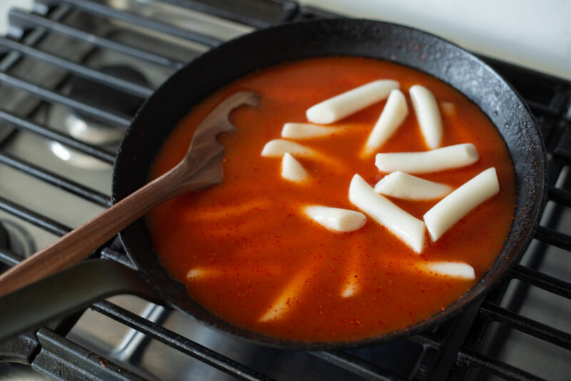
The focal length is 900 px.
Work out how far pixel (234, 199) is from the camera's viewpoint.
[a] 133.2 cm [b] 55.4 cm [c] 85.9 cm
b

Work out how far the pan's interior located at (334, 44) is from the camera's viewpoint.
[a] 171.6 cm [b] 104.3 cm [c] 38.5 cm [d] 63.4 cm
d

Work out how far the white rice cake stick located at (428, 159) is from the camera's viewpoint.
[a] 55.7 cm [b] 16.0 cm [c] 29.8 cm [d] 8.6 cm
a

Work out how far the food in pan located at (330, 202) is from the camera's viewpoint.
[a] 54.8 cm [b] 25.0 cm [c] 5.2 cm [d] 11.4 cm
a

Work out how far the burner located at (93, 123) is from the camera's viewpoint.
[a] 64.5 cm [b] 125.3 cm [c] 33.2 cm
a

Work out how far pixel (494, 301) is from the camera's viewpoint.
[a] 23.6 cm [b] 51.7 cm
b

